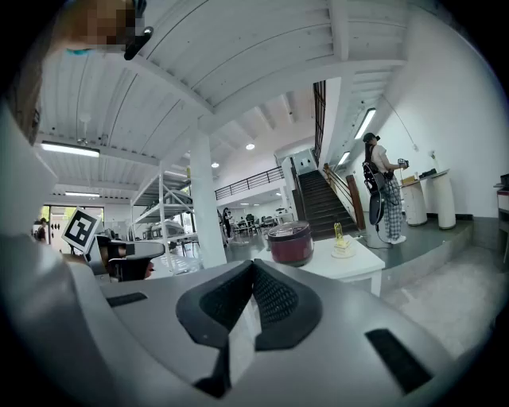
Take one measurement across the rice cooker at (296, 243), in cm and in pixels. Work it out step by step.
Physical size ≈ 24.5 cm
Endpoints: (269, 249), (312, 240)
Size in the image = sqrt((312 - 269)^2 + (249 - 240)^2) = 44 px
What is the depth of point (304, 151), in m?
7.749
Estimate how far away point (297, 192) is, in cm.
292.2
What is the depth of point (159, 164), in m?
2.459
